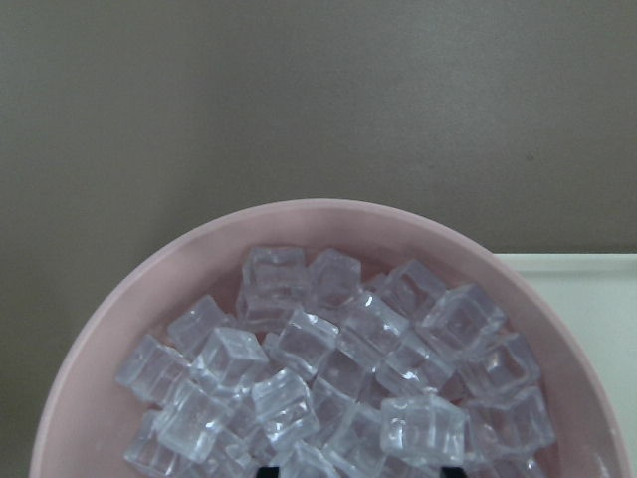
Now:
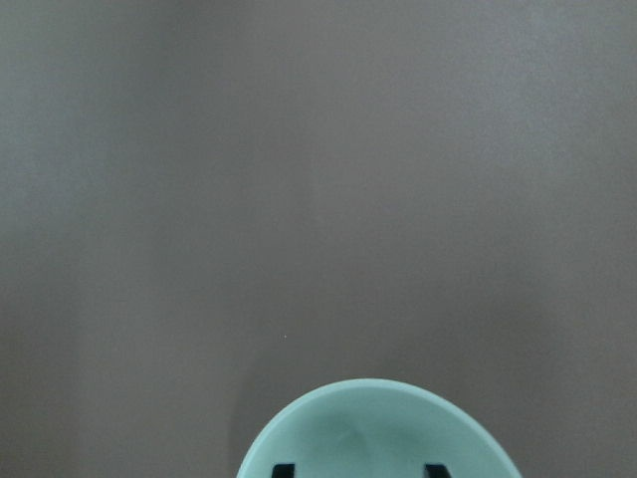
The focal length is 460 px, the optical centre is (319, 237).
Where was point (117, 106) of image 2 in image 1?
out of view
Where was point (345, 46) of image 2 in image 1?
out of view
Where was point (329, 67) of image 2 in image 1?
out of view
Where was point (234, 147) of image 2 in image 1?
out of view
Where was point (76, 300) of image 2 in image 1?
out of view
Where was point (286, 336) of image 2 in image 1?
out of view
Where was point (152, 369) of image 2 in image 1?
out of view
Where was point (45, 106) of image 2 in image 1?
out of view
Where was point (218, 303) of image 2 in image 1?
out of view
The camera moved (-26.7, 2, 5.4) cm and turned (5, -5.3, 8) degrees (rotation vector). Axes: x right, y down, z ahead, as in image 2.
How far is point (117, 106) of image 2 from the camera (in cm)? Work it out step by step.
In image 1: out of view, so can't triangulate
Estimated depth ≈ 34.3 cm
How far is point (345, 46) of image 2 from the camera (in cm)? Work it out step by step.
In image 1: out of view, so can't triangulate
Estimated depth ≈ 30.9 cm
